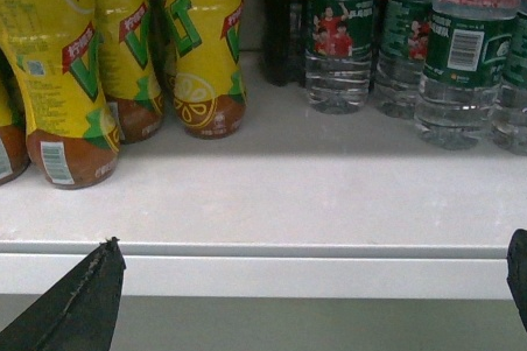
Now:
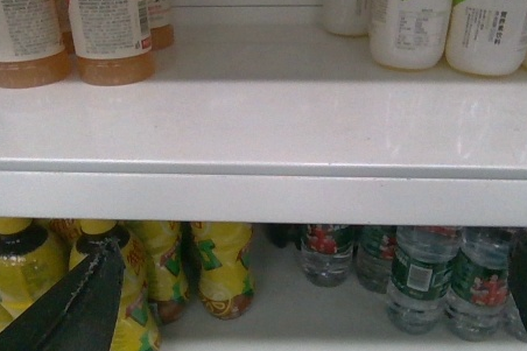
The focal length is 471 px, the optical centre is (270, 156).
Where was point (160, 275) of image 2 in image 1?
[120, 58]
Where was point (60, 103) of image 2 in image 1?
out of view
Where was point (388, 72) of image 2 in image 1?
out of view
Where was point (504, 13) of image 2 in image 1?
out of view
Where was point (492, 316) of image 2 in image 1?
out of view
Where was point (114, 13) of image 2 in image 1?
out of view
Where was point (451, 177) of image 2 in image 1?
out of view
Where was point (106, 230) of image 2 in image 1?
out of view
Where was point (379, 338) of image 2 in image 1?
[409, 154]
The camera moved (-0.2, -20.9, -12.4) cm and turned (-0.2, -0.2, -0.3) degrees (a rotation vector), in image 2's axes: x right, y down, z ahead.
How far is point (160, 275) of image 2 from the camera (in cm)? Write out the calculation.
Same point in image 1: (120, 58)
Lens distortion: small
Corrected for the turn = (120, 58) rotated by (0.2, 0.2, 0.3) degrees = (122, 56)
Shift in y = 56 - 275 = -219 px
Pixels from centre = 56 - 156 = -100 px
Depth = (focal length · move down - pixels from centre · move ahead) / shift = (471 · (-20.9) - (-100) · (-12.4)) / (-219) = (-9843.9 - 1240) / (-219) = -11083.9 / (-219) = 50.6 cm
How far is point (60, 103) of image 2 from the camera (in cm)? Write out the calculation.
Same point in image 1: out of view, so can't triangulate
Estimated depth ≈ 35.2 cm
